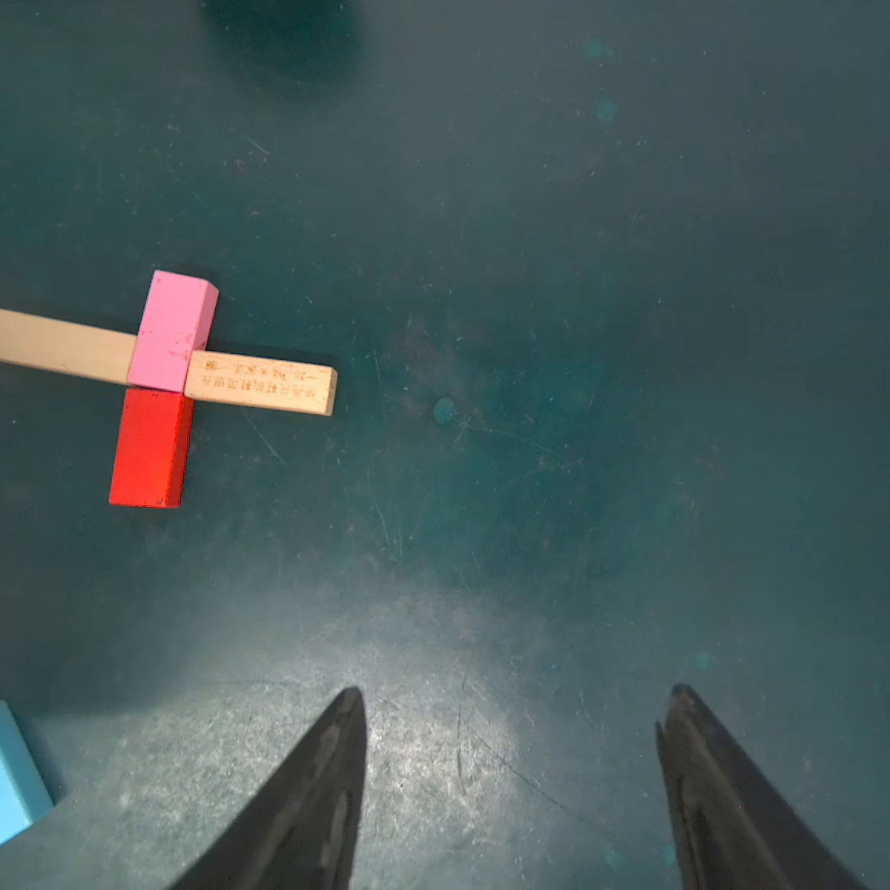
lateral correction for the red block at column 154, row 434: Left
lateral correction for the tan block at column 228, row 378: Left
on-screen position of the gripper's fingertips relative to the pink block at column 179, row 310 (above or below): Below
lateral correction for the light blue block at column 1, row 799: Left
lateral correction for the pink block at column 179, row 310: Left
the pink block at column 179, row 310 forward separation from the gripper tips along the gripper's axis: 219 mm
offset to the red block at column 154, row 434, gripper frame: 192 mm left, 32 mm down and 182 mm forward
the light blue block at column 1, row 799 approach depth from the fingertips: 82 mm
